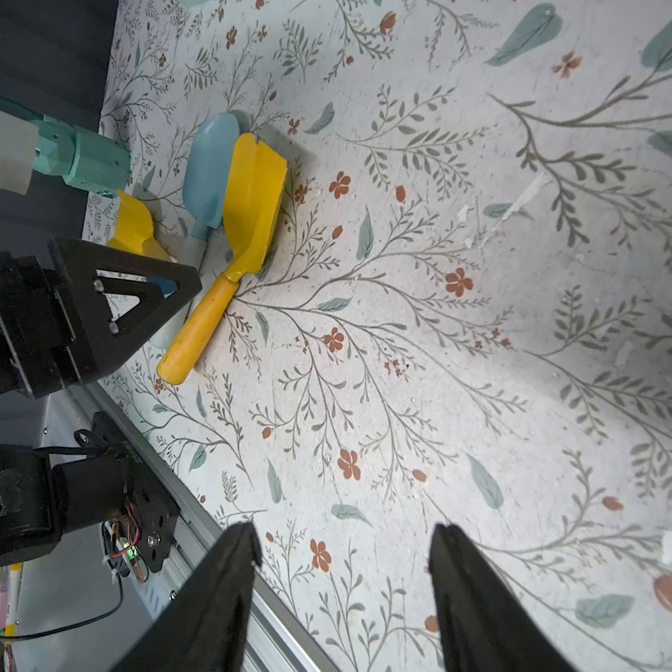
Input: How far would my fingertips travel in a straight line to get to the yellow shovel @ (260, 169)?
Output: 23.9 cm
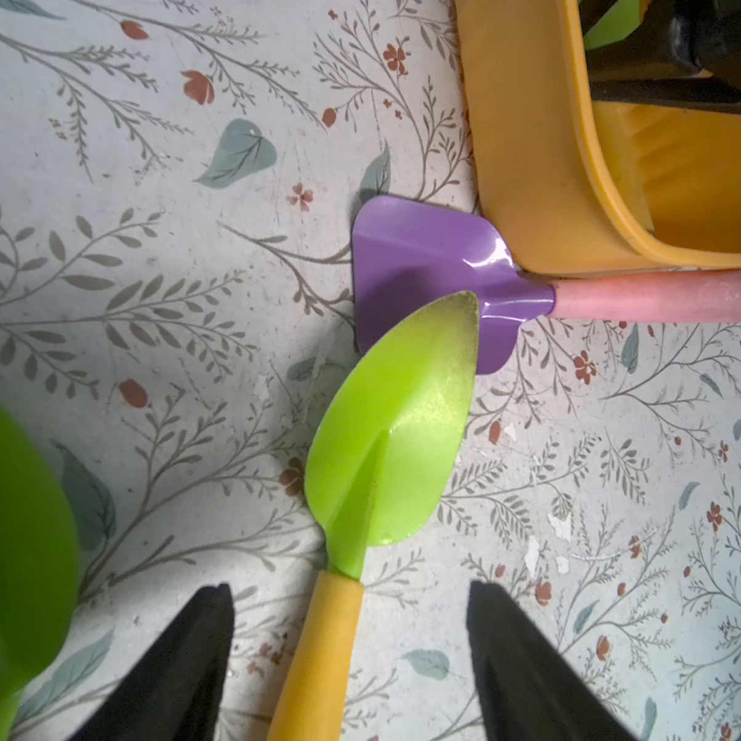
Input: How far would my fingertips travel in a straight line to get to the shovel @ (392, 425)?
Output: 6.1 cm
